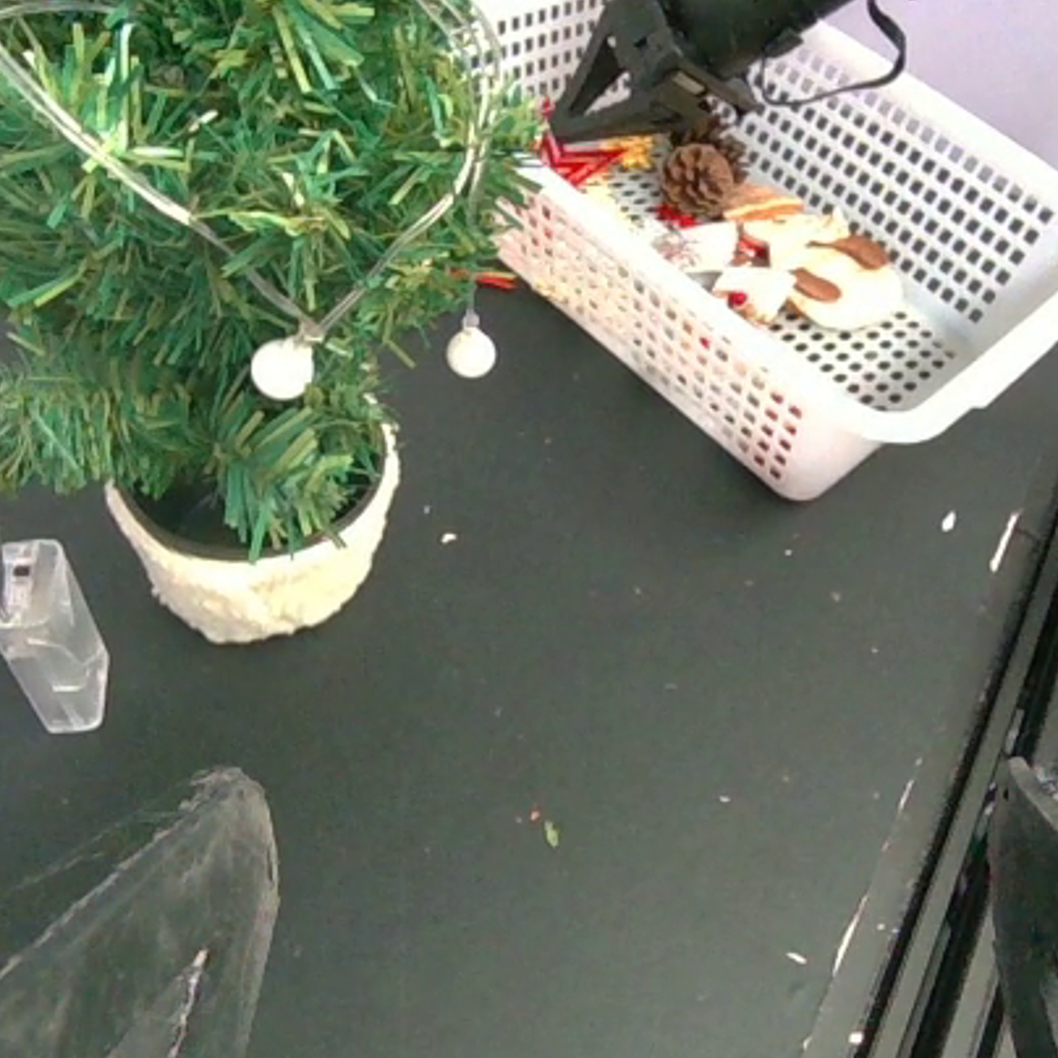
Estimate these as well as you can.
Query: If the robot grabbed the tree when it meant to grab the pine cone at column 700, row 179, did it err to the left or right?
Result: Left
Query: Which side of the tree would I tap, left or right as seen in the image, to move it farther from the pine cone?
Result: Right
Query: Would the pine cone lead if the tree and the pine cone got reeled in toward the camera together?
Result: No
Query: If pixel size alone were used to judge real size, would that method underestimate or overestimate the pine cone relative to the tree?
Result: Underestimate
Query: Which way should I slide the picture under the crop box to centre the white basket at column 1009, row 255, left or right?
Result: Left
